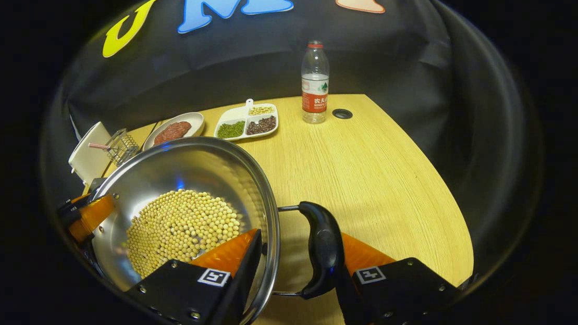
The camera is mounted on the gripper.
Query: Camera distance of point (239, 91), in millimetres? No need to be exact. Use a full sentence.
Result: Point (239, 91) appears at a camera distance of 448 mm.
Query: Report the point-to-point distance between point (286, 175) and point (213, 69). Measure in millimetres. No need to be exact. Use a full sentence.
Result: A string stretched from point (286, 175) to point (213, 69) would measure 409 mm.
Query: If you measured from the camera, how much farther would point (213, 69) be than point (322, 99), in millimetres? No need to be exact. Use a full sentence.
Result: The distance from the camera to point (213, 69) exceeds that to point (322, 99) by 53 mm.
Query: Who is nearer to the camera, point (353, 60) or point (286, 175)? Use a full sentence.
Result: The nearer to the camera, of point (353, 60) and point (286, 175), is point (286, 175).
Query: As seen in the photo, which lies farther from the camera: point (374, 71) or point (405, 108)? Use a full sentence.
Result: Looking at point (374, 71) and point (405, 108), the one further back is point (405, 108).
Query: Point (405, 108) and point (353, 60): distance, in millimetres? No need to be exact. Use a full sentence.
Result: Point (405, 108) and point (353, 60) are 277 mm apart.
